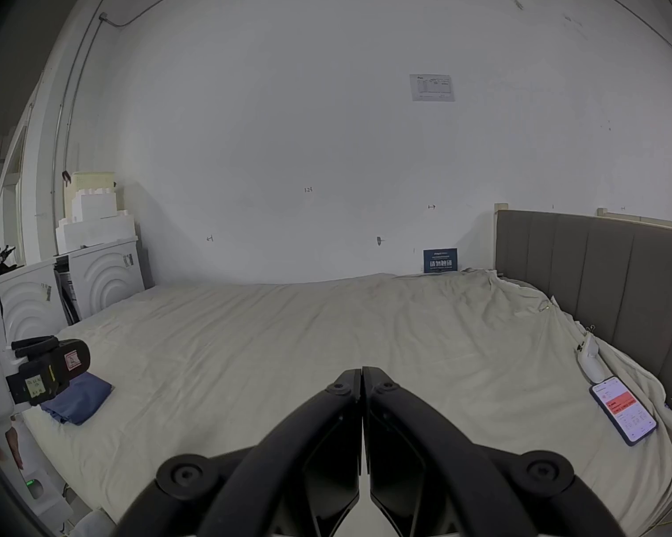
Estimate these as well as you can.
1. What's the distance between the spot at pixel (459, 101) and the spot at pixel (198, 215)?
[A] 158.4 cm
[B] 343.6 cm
[A]
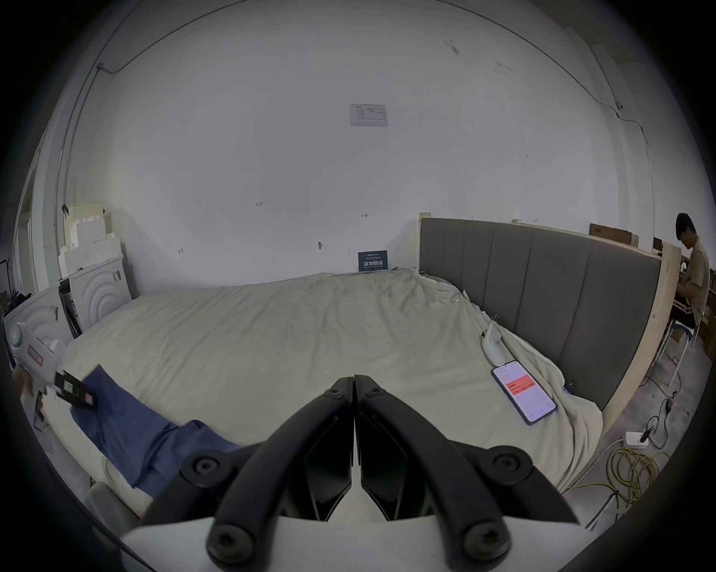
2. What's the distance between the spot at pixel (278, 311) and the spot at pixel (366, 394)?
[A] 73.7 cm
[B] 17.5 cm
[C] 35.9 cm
[A]
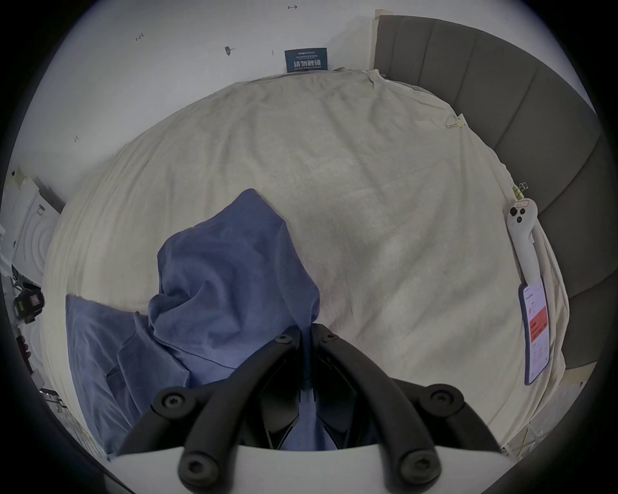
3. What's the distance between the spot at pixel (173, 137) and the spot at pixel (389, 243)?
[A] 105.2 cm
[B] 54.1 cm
[B]
